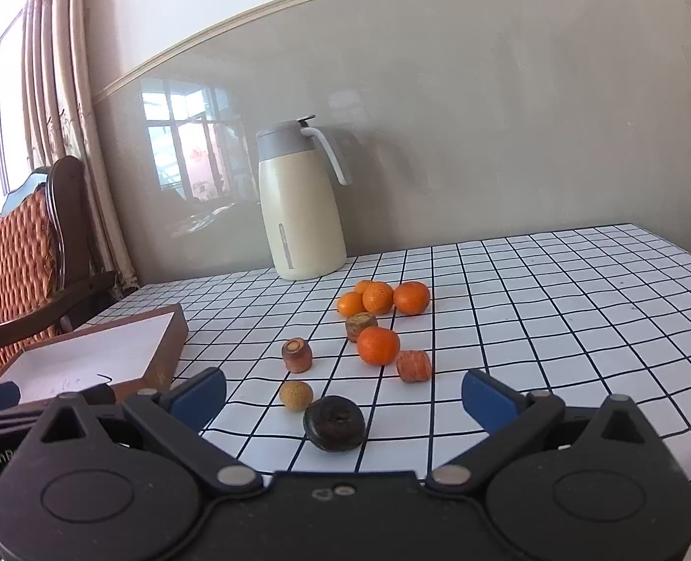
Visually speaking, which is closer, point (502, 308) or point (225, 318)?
point (502, 308)

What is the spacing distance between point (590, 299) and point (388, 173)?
0.440 m

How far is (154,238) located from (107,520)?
934 millimetres

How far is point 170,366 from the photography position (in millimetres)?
384

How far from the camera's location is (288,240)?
0.601m

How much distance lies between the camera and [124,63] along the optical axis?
71.3cm

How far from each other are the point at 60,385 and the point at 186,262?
0.495 m

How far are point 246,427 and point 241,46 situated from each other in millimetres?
731

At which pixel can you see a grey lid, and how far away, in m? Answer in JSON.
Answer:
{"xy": [282, 142], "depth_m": 0.564}

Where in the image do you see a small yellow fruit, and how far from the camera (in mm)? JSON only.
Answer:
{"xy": [296, 396], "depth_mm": 283}

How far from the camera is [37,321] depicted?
0.565 m

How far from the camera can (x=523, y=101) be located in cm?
56.1

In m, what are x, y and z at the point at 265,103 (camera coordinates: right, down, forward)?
(-0.163, -0.361, 0.672)

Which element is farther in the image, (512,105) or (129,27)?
(129,27)

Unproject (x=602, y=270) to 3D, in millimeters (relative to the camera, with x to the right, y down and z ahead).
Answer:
(346, -14, 404)

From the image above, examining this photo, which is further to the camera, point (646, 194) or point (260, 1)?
point (260, 1)

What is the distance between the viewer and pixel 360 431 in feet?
0.772

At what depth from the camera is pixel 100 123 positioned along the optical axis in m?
0.770

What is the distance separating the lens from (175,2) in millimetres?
632
